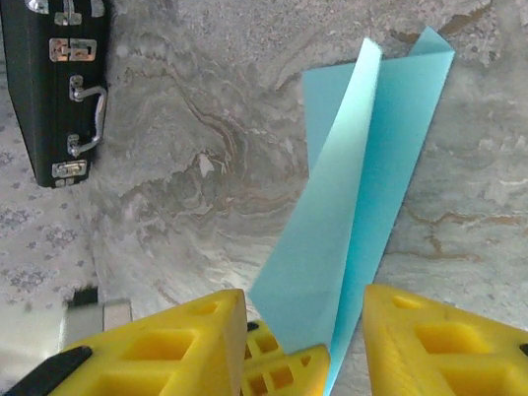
Depth aside, aligning with the case at pixel (43, 52) needs a move of 9.8 in left and 0.3 in up.
The lateral offset of the plane at pixel (383, 161) from the gripper fingertips is 1.4 in right.
For the fingertips to be even with the case at pixel (43, 52), the arm must advance 12.2 in.
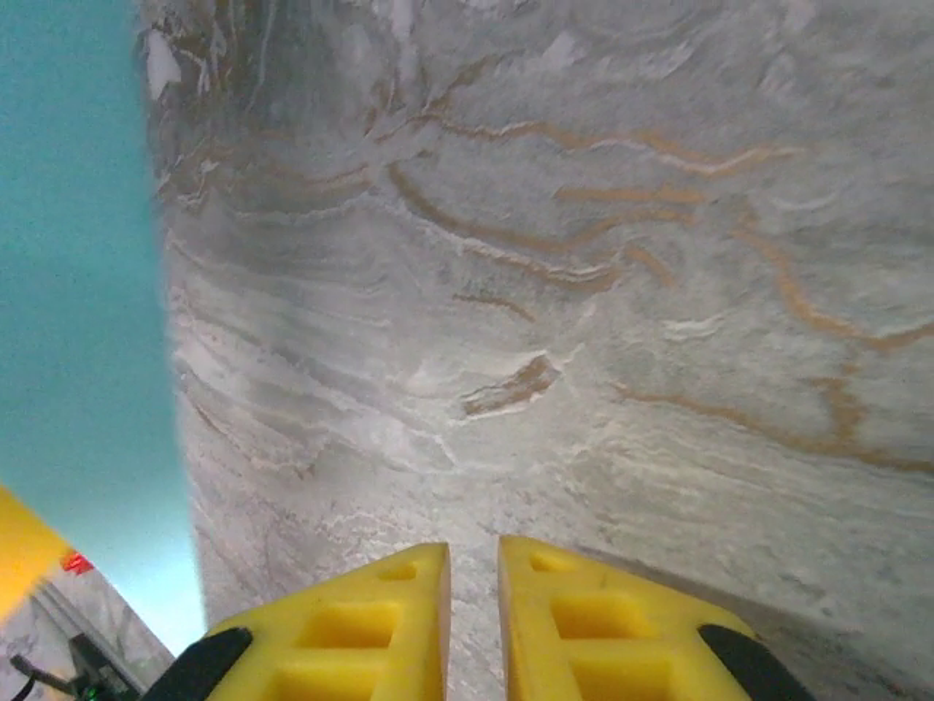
Depth aside, aligning with the blue paper at pixel (73, 291) needs a move of 2.6 in left and 1.6 in up.
For the fingertips to be even with the blue paper at pixel (73, 291), the arm must advance 0.8 in.
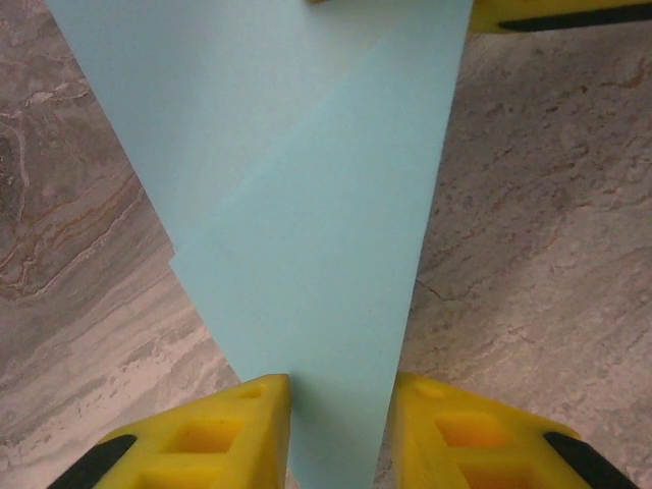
Depth aside, aligning with the paper at pixel (306, 204) needs a move of 0.3 in left and 1.6 in up.
For the fingertips to be even with the paper at pixel (306, 204), the arm must advance 0.6 in.
